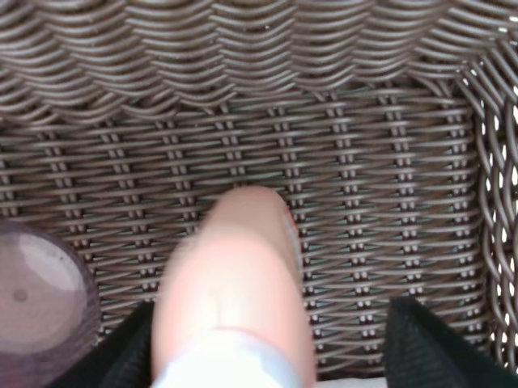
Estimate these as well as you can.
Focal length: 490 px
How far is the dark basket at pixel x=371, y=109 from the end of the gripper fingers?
That's about 0.094 meters.

